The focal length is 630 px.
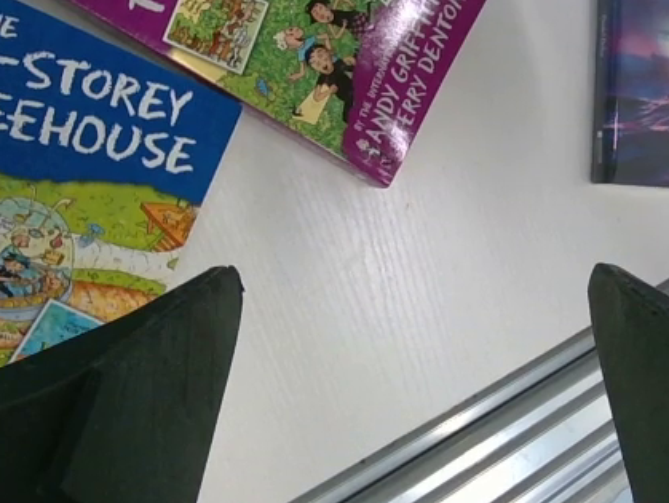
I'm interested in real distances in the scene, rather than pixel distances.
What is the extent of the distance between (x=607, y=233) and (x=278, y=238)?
0.756 feet

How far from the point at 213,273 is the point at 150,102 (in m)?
0.171

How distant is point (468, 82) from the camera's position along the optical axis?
365 millimetres

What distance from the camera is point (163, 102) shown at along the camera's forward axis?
28.7 centimetres

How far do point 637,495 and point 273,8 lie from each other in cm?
26.2

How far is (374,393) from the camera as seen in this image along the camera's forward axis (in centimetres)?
36.4

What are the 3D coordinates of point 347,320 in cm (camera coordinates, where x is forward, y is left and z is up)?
(35.4, -0.8, -3.8)

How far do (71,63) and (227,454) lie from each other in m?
0.204

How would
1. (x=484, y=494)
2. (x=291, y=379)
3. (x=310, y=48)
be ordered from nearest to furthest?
(x=310, y=48) < (x=291, y=379) < (x=484, y=494)

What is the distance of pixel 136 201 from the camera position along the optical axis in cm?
28.8

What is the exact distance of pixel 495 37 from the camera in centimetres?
36.9

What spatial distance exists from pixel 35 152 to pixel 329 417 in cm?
19.9

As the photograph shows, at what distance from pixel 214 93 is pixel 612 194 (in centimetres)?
27.6

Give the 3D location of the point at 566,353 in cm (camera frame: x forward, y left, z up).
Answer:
(40.9, -15.5, -6.9)

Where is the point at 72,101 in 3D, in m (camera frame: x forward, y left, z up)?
(0.276, 0.111, 0.065)

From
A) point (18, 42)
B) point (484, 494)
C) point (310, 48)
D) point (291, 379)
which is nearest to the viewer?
point (18, 42)

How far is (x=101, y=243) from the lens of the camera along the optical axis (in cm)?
28.5

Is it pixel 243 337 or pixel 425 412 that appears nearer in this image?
pixel 243 337

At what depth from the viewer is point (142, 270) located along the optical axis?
0.292 meters

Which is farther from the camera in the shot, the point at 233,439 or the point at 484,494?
the point at 484,494

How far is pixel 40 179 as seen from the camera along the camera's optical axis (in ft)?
0.902

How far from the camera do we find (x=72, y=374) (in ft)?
0.293
